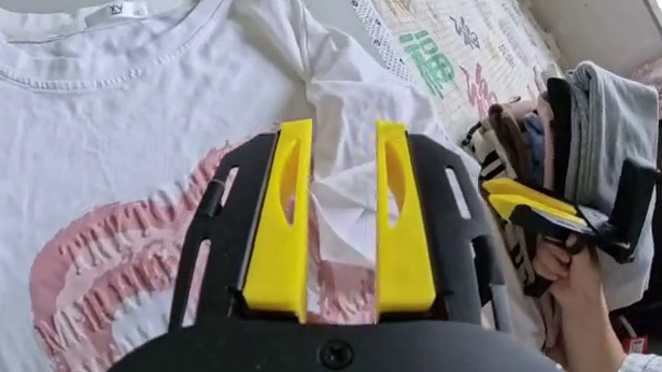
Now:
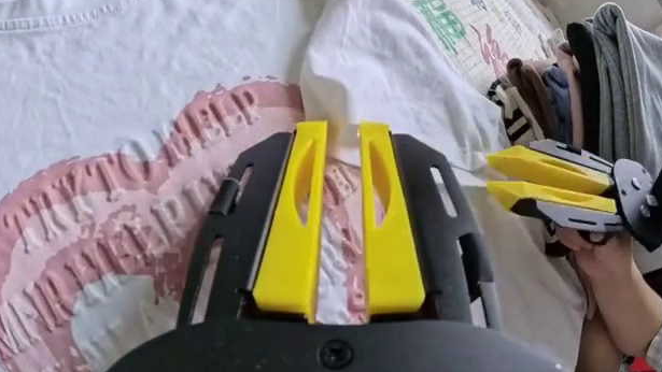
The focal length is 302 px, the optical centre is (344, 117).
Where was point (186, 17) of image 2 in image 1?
[201, 81]
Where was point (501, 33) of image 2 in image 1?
[492, 71]
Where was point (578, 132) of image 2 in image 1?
[549, 176]
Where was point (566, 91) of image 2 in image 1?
[542, 138]
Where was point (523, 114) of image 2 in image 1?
[499, 156]
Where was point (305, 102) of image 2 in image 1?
hidden
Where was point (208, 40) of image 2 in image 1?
[219, 103]
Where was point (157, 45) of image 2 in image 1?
[178, 108]
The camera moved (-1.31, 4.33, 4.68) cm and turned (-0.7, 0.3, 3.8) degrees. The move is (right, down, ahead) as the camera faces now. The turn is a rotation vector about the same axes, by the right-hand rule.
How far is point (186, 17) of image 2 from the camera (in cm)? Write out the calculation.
Same point in image 1: (201, 81)
Lens distortion: too large to triangulate
Estimated depth: about 18.0 cm
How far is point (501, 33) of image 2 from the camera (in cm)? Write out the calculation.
Same point in image 1: (492, 71)
Lens distortion: too large to triangulate
Estimated depth: about 54.5 cm
